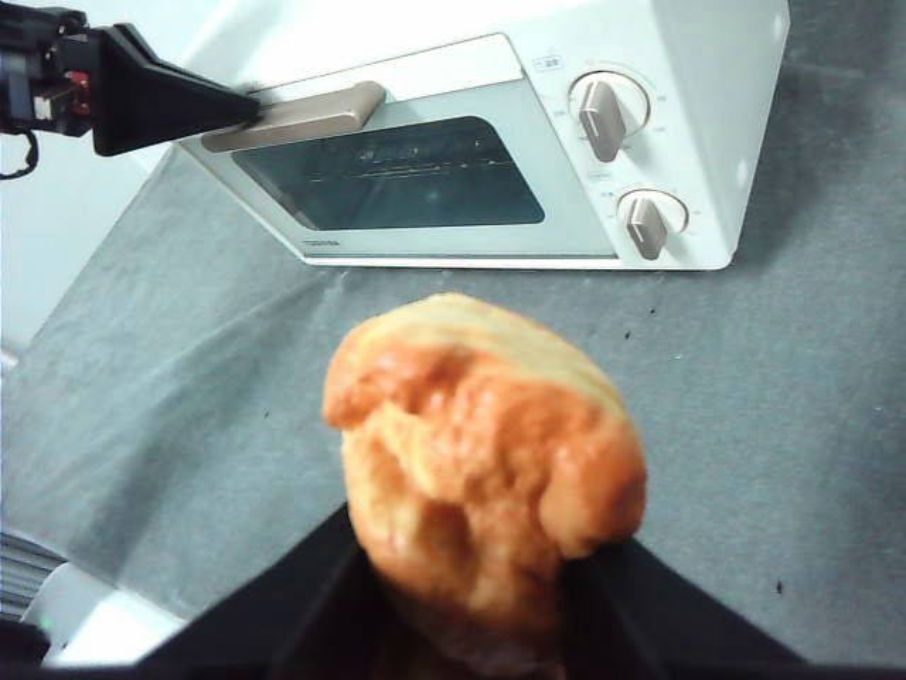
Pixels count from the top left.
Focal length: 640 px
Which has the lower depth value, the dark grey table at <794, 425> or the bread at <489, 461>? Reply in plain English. Of the dark grey table at <794, 425> and the bread at <489, 461>, the lower depth value goes to the bread.
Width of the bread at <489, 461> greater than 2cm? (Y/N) Y
